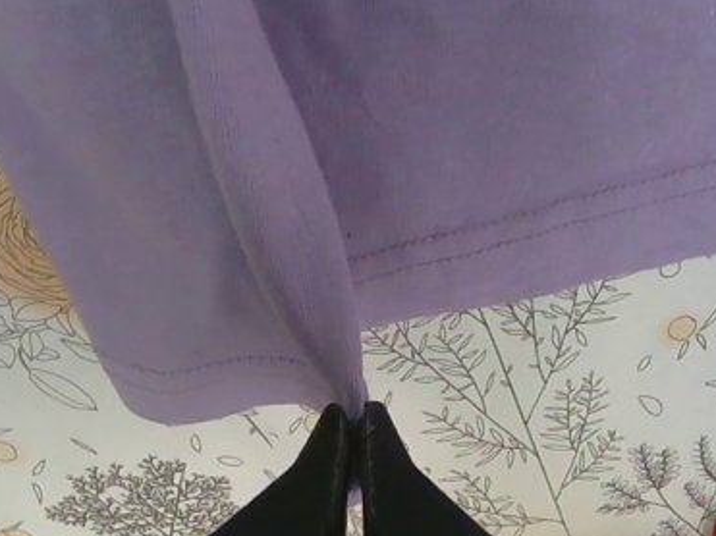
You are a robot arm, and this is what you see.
front-most of the point at [321, 515], the point at [226, 29] ... The point at [321, 515].
the point at [502, 253] to the point at [510, 112] straight line ... 36 millimeters.
larger camera distance the point at [39, 101] or the point at [280, 506] ... The point at [39, 101].
dist the point at [280, 506] to the point at [213, 328] ... 94 millimeters.
viewer distance to the point at [510, 112] ... 165 millimeters.
